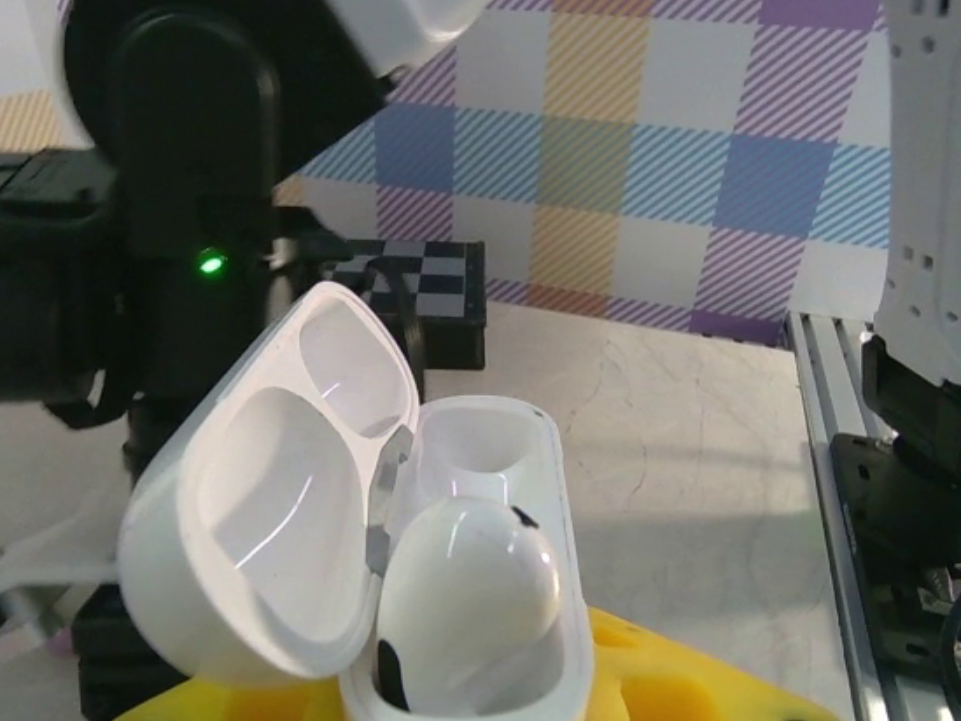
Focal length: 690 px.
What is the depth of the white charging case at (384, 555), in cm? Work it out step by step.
Real size ≈ 3.9 cm
Edge pixels: (184, 425), (588, 689)
Size in pixels = √((588 - 184)² + (689 - 425)²) = 483 px
Distance from the camera = focal length × real size / size in pixels = 690 × 3.9 / 483 = 5.6 cm
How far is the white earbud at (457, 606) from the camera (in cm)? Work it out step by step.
Real size ≈ 1.5 cm
Edge pixels: (378, 606), (559, 606)
Size in pixels = 559 - 378 = 181 px
Distance from the camera = focal length × real size / size in pixels = 690 × 1.5 / 181 = 5.7 cm
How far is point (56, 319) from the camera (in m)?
0.180
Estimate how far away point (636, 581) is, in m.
0.390
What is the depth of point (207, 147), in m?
0.152
